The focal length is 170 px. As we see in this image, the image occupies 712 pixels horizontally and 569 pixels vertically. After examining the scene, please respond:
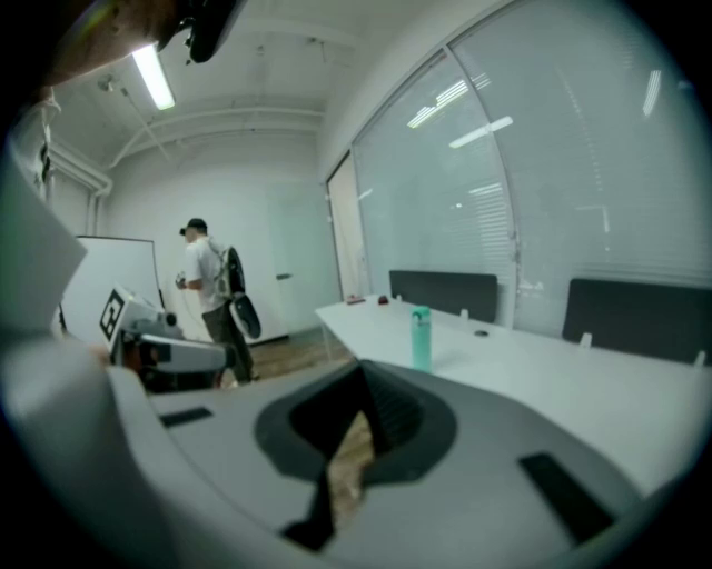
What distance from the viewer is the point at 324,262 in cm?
251.7

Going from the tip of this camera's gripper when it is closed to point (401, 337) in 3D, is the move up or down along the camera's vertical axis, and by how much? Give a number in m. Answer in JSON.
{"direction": "down", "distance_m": 0.227}

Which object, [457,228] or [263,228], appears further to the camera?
[263,228]

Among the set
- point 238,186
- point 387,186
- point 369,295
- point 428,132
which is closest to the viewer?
point 428,132

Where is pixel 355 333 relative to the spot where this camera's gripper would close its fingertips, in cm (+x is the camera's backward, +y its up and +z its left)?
(-75.4, -24.0, 1.3)

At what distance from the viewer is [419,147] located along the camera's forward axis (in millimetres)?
868

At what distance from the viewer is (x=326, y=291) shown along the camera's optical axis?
2555 mm

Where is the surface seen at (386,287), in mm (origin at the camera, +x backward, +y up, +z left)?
(-1480, -76, -245)

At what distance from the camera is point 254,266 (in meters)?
2.127

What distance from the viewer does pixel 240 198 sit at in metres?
1.989

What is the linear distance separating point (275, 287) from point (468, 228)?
2366mm

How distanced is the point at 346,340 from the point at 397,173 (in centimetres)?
117.5

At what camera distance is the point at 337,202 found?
7.936 ft

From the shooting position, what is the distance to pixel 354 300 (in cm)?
149.6

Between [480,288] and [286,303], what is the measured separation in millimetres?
2320

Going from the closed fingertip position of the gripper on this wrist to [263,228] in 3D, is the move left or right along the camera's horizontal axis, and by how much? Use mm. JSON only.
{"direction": "left", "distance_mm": 1374}

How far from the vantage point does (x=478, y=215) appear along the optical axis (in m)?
0.680

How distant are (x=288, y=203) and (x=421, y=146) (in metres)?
2.022

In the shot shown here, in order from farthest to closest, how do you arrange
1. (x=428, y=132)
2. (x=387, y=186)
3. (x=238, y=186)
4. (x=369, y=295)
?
(x=238, y=186), (x=369, y=295), (x=387, y=186), (x=428, y=132)

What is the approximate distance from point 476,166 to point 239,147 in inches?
124.58

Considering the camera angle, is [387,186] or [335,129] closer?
[387,186]

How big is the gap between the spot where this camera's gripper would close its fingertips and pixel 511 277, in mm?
830

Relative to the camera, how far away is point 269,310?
2.238 metres

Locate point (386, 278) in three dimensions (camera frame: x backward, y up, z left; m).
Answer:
(-1.458, 0.004, -0.241)

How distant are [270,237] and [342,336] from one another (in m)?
1.975

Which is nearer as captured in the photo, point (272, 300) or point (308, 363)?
point (308, 363)

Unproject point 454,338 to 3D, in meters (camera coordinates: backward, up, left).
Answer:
(-0.657, -0.264, -0.420)
